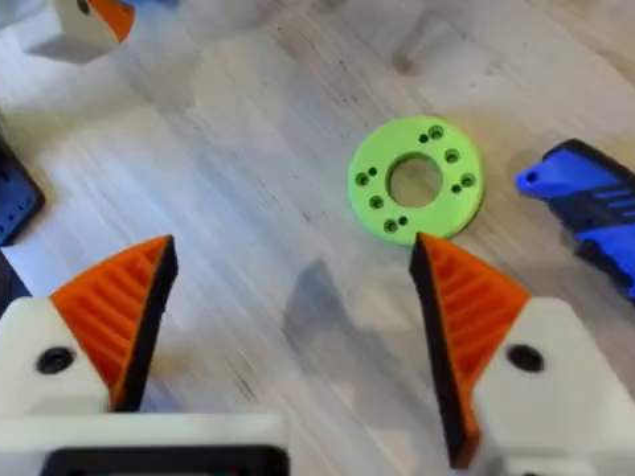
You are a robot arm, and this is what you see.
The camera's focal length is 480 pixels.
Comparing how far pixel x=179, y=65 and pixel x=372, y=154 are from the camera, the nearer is pixel x=372, y=154.
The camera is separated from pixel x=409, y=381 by 349 mm.
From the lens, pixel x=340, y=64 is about 363 mm away.
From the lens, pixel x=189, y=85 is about 393 mm away.
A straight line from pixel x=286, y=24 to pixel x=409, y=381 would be 284 mm long.
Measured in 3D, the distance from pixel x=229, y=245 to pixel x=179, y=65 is 158 mm.
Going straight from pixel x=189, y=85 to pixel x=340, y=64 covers 127 mm.
